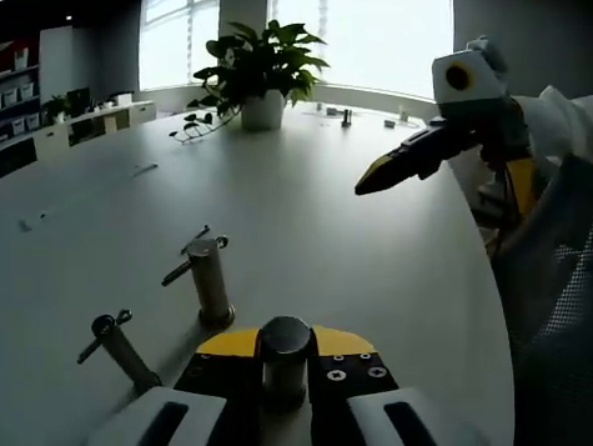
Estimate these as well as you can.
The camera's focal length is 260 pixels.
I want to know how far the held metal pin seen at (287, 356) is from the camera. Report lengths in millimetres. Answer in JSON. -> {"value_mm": 97}
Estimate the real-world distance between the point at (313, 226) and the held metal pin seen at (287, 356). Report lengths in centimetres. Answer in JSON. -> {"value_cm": 21.1}
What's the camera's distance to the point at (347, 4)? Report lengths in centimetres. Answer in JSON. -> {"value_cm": 176.5}
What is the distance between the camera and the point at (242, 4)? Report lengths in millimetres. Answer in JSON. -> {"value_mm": 2055}
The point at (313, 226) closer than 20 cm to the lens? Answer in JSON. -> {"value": false}
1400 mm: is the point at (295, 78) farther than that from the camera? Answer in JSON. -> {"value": false}
